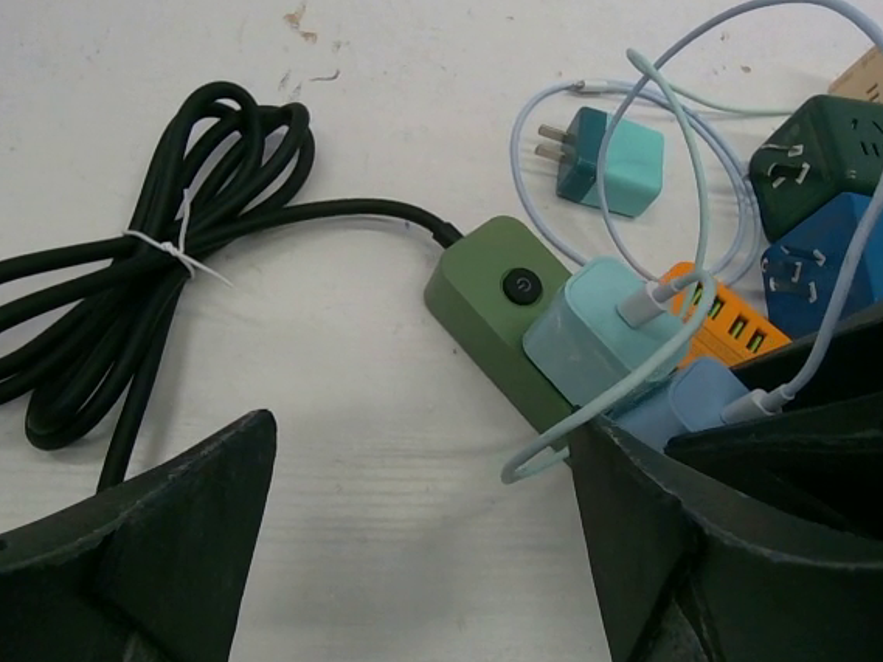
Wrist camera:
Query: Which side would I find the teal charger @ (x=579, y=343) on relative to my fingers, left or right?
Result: right
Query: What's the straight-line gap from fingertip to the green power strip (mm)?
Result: around 100 mm
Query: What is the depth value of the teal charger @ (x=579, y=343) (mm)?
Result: around 190 mm
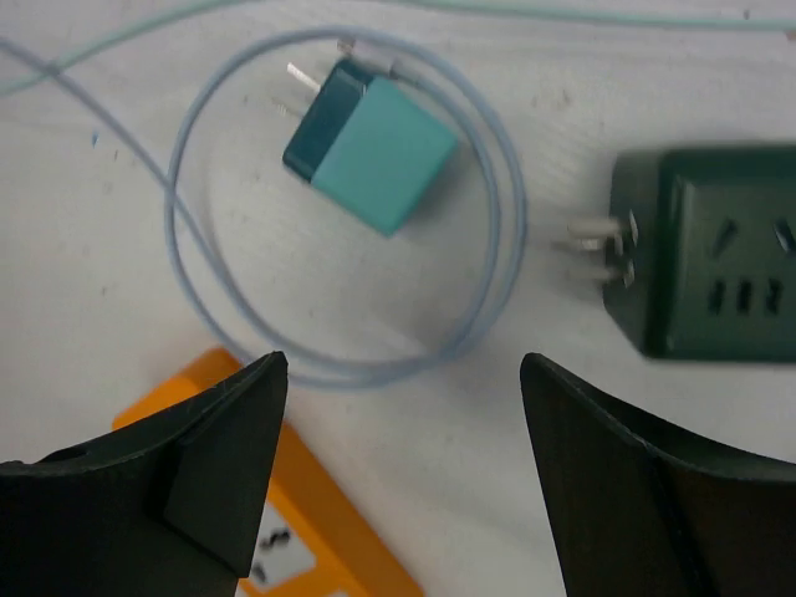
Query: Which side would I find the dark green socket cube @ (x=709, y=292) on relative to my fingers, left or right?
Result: right
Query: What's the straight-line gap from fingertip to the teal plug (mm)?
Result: around 69 mm
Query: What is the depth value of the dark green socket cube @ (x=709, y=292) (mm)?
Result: around 120 mm
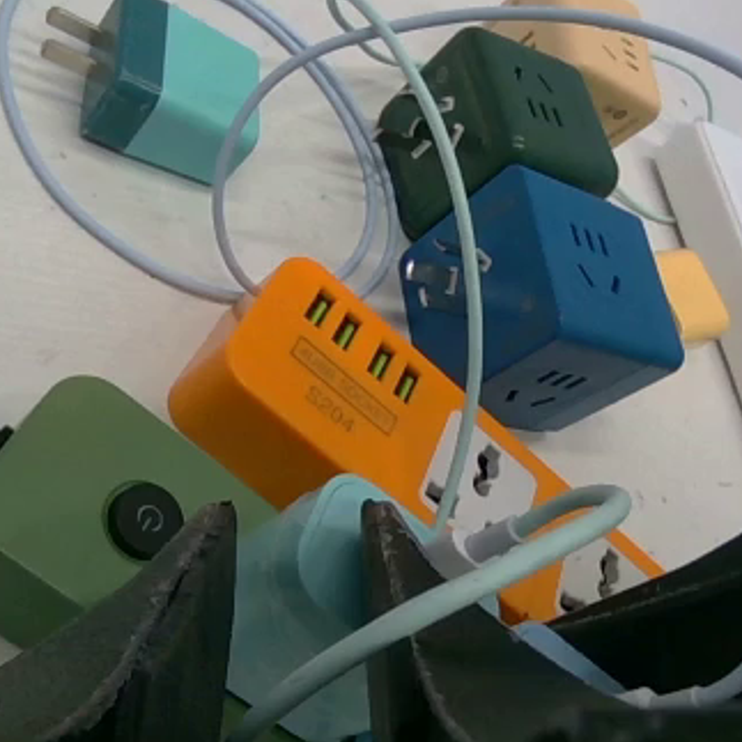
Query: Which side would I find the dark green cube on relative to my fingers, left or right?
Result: right
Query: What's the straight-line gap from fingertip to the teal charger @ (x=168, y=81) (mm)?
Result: around 142 mm
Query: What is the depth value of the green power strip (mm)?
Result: around 174 mm
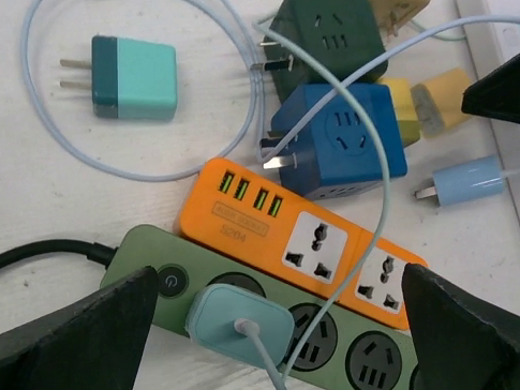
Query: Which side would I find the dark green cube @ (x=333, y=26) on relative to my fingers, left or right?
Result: right
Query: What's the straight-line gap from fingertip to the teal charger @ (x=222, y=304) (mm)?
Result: around 42 mm
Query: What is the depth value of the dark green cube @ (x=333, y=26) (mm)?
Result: around 247 mm
